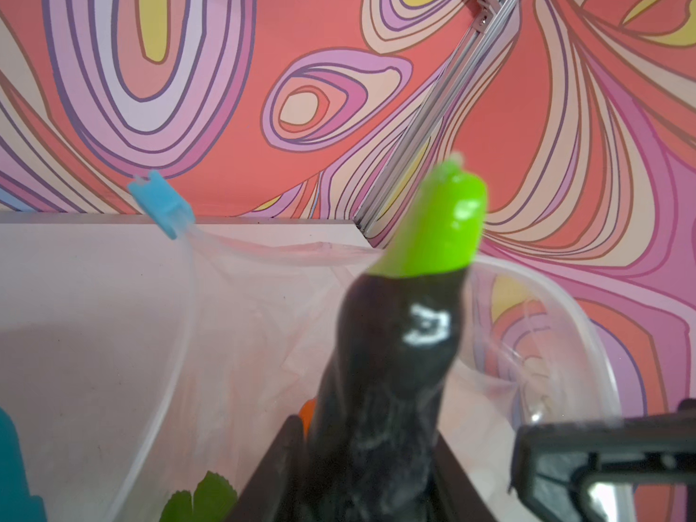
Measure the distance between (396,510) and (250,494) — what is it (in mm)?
30

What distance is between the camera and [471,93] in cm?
57.0

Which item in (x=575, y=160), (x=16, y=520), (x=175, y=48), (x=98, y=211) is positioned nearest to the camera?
(x=16, y=520)

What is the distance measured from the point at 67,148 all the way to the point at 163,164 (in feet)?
0.30

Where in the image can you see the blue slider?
(160,203)

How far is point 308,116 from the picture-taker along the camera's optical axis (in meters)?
0.49

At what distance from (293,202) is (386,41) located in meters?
0.29

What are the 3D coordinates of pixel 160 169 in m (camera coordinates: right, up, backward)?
(-0.245, 0.113, -0.420)

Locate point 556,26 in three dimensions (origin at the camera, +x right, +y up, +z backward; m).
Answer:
(0.324, 0.339, -0.470)

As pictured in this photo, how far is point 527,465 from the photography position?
82 millimetres

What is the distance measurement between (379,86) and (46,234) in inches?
19.18

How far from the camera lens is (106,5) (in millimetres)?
294

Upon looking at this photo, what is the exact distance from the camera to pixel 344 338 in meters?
0.06

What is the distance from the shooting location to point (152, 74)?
348 mm

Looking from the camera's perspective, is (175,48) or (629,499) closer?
(629,499)

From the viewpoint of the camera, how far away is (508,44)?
1.708ft

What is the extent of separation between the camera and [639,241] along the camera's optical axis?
0.42 meters

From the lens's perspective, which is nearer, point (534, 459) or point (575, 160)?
point (534, 459)
